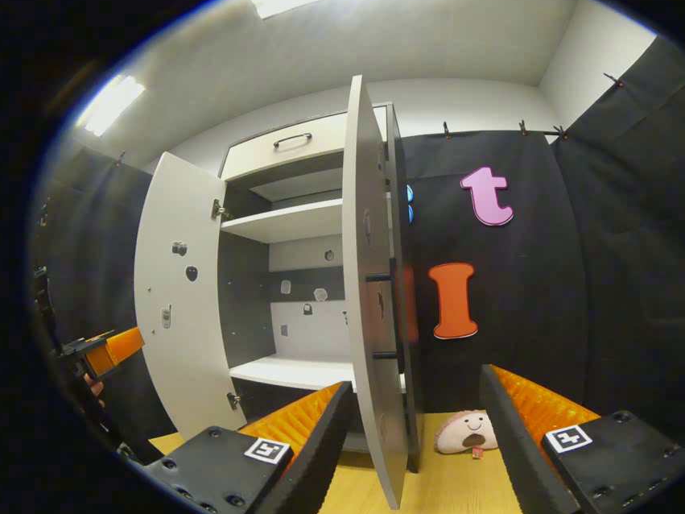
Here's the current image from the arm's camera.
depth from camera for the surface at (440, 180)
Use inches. Depth: 28.9 inches.
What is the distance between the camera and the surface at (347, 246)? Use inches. Around 8.4 inches.
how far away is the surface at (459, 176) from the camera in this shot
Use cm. Somewhere near 71.6 centimeters.
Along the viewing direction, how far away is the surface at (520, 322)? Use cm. It's roughly 56.9 centimeters from the lens.
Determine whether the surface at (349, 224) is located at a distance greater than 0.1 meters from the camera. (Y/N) Y
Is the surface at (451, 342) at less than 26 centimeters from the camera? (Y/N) N
